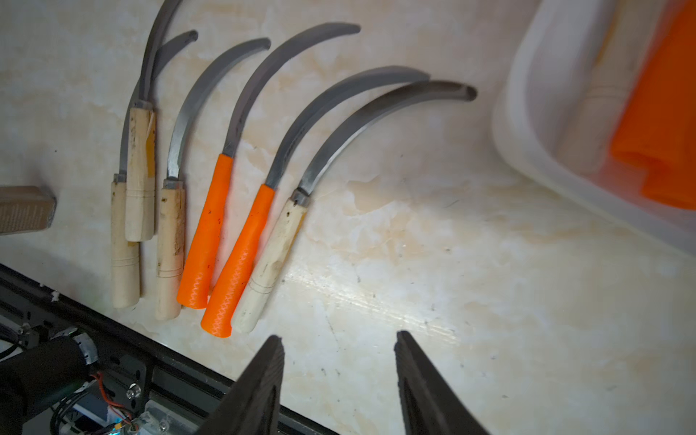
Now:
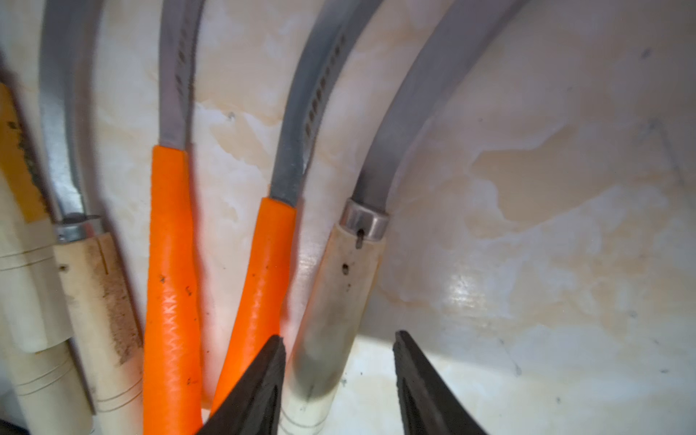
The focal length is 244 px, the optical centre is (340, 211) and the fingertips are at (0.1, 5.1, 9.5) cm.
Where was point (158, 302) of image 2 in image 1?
[204, 224]
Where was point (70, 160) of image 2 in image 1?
[179, 152]
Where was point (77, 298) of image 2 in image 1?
[166, 215]
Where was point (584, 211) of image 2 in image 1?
[384, 209]
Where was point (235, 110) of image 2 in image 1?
[257, 145]
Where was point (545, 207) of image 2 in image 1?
[370, 205]
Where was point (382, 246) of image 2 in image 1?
[306, 209]
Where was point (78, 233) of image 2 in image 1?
[173, 185]
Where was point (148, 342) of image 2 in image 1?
[194, 243]
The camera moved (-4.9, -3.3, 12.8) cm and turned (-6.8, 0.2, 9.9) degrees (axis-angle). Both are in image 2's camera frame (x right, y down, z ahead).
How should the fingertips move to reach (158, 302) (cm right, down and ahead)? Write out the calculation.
Match in image 1: (204, 224)
Lens distortion: small
Corrected for the turn = (204, 224) rotated by (6.8, -0.2, -9.9) degrees = (205, 218)
Parallax in y = 218 - 302 = -84 px
Pixels from centre = 218 - 211 = 7 px
Depth = (focal length · move down - pixels from centre · move ahead) / parallax = (244 · (-3.3) - 7 · 12.8) / (-84) = (-805.2 - 89.6) / (-84) = -894.8 / (-84) = 10.7 cm
Right of the camera ≈ -8.0 cm
Down from the camera ≈ 3.8 cm
From the fingertips = (right, down, depth) - fingertips = (-8.0, 3.8, 10.7) - (0.1, 5.1, 9.5) = (-8.1, -1.3, 1.2) cm
If I closed now, would that point be between the fingertips? no
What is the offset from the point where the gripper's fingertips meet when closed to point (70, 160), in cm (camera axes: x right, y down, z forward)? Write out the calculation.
Match in image 1: (179, 152)
Lens distortion: small
Corrected for the turn = (179, 152) rotated by (6.8, -0.2, -9.9) degrees = (162, 150)
Parallax in x = 162 - 70 = 92 px
Pixels from centre = 162 - 340 = -178 px
Depth = (focal length · move right - pixels from centre · move ahead) / parallax = (244 · (-4.9) - (-178) · 12.8) / 92 = (-1195.6 - (-2278.4)) / 92 = 1082.8 / 92 = 11.8 cm
Right of the camera ≈ -13.1 cm
Down from the camera ≈ -2.3 cm
From the fingertips = (right, down, depth) - fingertips = (-13.1, -2.3, 11.8) - (0.1, 5.1, 9.5) = (-13.2, -7.4, 2.3) cm
If I closed now, would that point be between the fingertips? no
